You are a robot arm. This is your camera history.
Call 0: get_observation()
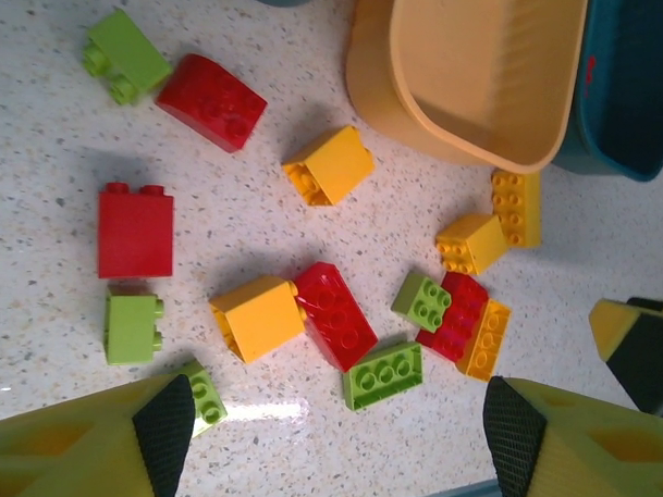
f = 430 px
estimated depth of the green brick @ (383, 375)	30.5 cm
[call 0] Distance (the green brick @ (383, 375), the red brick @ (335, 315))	7.5 cm
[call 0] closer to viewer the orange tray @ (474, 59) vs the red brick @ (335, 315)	The red brick
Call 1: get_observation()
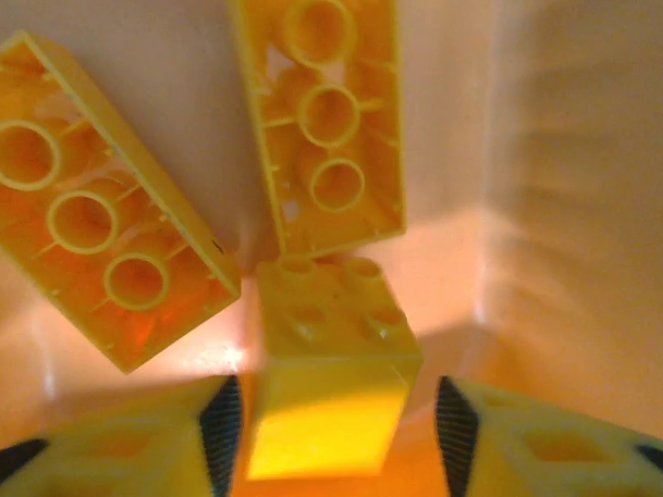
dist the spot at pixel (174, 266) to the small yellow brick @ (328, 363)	4.1 cm
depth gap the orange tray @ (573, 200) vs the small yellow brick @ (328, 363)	2.2 cm
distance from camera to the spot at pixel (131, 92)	9.9 cm
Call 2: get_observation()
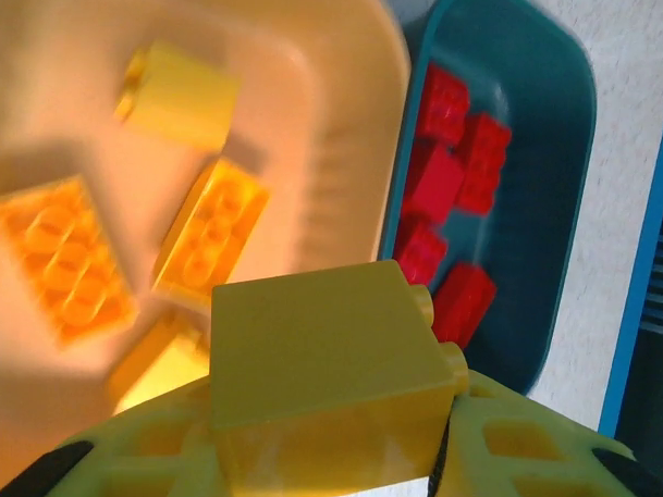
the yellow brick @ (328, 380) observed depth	6.7 cm
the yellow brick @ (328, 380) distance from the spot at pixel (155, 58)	15.4 cm
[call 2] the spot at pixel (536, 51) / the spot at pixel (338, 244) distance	17.7 cm
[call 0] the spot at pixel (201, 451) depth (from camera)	24.6 cm
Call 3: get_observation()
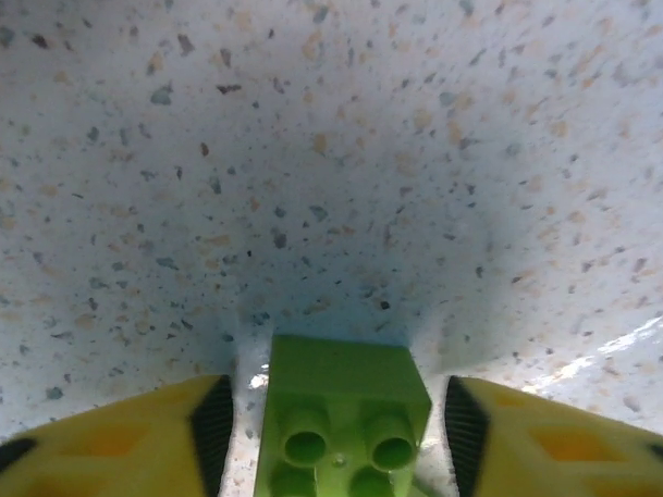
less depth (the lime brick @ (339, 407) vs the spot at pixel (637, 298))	The lime brick @ (339, 407)
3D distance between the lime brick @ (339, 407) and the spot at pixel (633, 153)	7.9 cm
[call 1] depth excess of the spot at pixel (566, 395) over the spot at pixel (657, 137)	3.1 cm
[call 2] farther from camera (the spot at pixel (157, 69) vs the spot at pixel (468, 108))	The spot at pixel (468, 108)
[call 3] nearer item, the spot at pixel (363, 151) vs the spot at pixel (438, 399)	The spot at pixel (363, 151)
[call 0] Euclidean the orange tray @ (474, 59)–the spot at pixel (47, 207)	31.0 cm
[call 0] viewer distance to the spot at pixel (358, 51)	25.1 cm
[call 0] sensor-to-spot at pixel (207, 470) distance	24.9 cm
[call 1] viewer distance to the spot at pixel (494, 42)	11.4 cm
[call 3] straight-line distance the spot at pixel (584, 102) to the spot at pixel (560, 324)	5.0 cm
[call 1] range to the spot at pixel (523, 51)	11.3 cm
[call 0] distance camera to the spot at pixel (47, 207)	19.9 cm
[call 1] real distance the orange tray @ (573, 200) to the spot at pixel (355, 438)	8.0 cm
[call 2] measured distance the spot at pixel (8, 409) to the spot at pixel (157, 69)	16.0 cm
